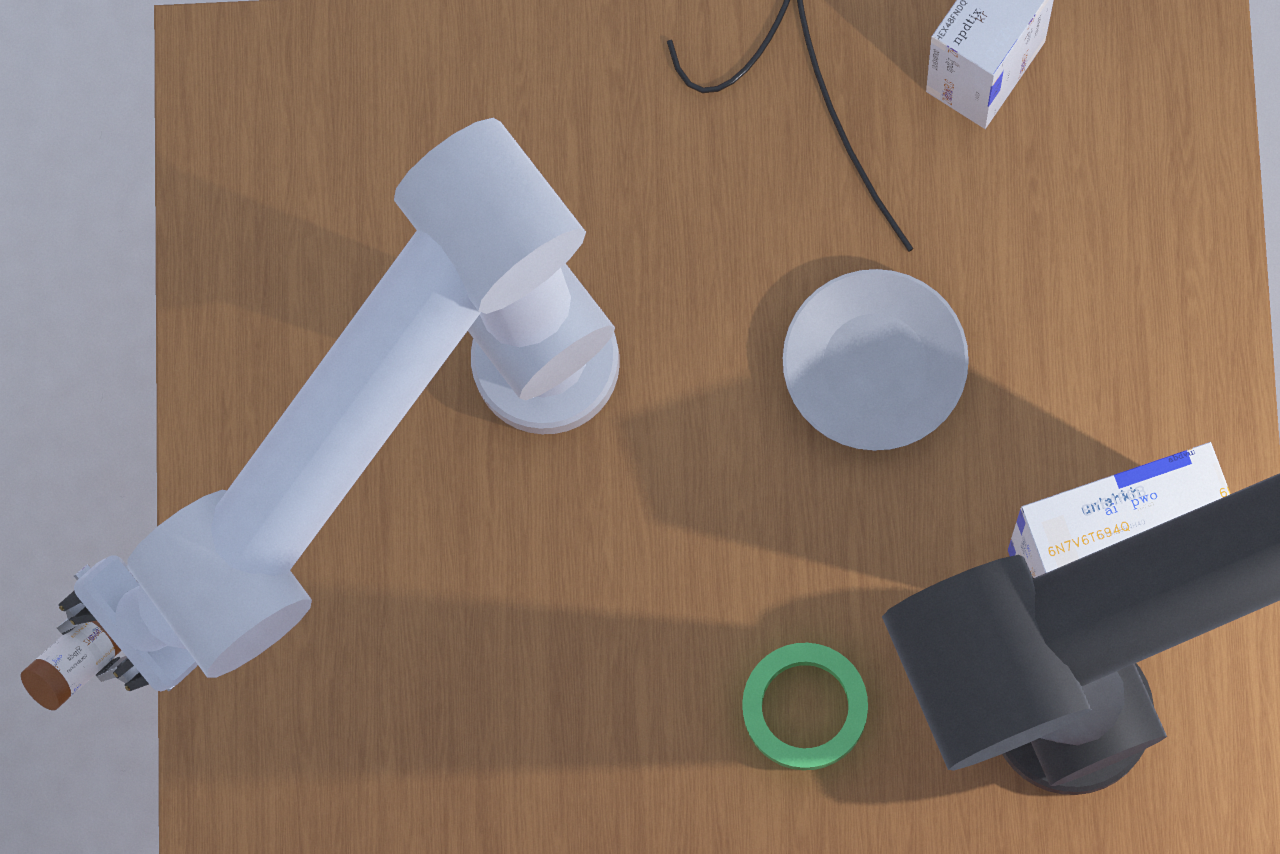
The roll of tape has a width of 0.4 feet.
The plate is roughly 0.5 feet across.
Between the roll of tape at (x=815, y=659) and the bottle at (x=68, y=664), the distance is 2.1 feet.
From the look of it, the bottle is 9.8 feet from the camera.
In the real world, the longest dimension of the bottle is about 0.3 feet.
